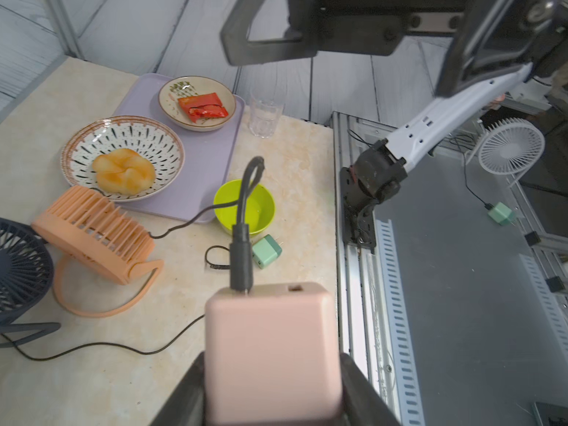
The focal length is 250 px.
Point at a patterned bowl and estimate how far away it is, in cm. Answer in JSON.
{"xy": [137, 133], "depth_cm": 50.0}
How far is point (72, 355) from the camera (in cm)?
32.4
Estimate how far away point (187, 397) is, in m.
0.067
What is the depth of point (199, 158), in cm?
52.6
